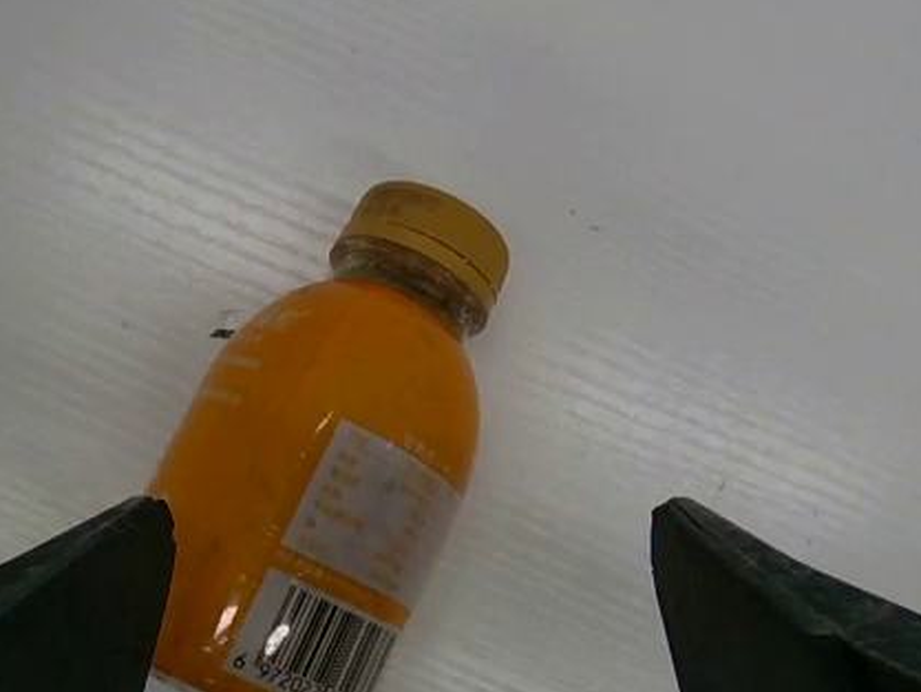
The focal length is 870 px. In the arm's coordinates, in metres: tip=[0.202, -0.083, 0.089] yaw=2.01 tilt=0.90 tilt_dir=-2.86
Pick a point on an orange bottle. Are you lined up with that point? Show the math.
Orange bottle: at (310, 502)
Spot straight below the gripper: (398, 507)
Offset right in the picture: about -0.017 m
Offset up in the picture: about 0.001 m
Picture right, in the arm's axes = (cos(yaw), sin(yaw)) = (cos(2.01), sin(2.01)) = (-0.425, 0.905)
Picture up, in the arm's axes = (-sin(yaw), cos(yaw)) = (-0.905, -0.425)
Move = offset right * picture right + offset up * picture up = -0.017 * (-0.425, 0.905) + 0.001 * (-0.905, -0.425) = (0.006, -0.016) m
Goal = tip + move = (0.202, -0.083) + (0.006, -0.016) = (0.208, -0.099) m
Distance to move = sqrt(0.006^2 + (-0.016)^2) = 0.017 m
Lined up (within 0.02 m)? 0.017 < 0.02, so yes
